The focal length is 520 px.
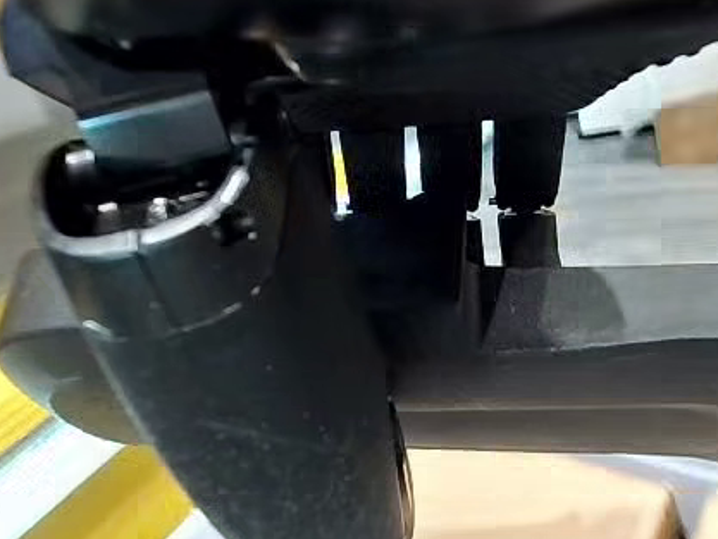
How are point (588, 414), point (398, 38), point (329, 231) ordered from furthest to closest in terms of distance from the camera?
1. point (588, 414)
2. point (329, 231)
3. point (398, 38)

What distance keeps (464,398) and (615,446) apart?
47 mm

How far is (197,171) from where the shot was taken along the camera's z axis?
0.07 meters

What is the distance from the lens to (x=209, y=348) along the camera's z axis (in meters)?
0.07

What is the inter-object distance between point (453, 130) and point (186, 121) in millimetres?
63

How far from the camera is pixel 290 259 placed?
7.3 cm

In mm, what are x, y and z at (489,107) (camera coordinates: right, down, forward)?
(21, -26, 81)

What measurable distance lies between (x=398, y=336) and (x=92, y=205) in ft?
0.19

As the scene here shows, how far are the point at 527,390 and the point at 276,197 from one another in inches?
2.57

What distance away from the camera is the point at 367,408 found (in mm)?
89

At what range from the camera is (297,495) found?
87 millimetres

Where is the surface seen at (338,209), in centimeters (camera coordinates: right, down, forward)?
(-0.4, -1.4, 11.7)

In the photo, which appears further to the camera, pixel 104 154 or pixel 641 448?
pixel 641 448

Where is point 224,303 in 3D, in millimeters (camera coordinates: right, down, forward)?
(-18, 4, 70)

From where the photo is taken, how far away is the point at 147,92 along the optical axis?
0.213ft

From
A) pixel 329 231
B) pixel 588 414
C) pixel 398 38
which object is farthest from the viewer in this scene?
pixel 588 414

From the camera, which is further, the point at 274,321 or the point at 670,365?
the point at 670,365

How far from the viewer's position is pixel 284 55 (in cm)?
6.4

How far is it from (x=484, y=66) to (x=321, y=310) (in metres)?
0.04

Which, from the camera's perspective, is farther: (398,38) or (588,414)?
(588,414)

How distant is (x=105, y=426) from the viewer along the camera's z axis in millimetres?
168

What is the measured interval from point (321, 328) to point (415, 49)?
0.04 m

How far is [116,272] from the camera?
6.5 centimetres
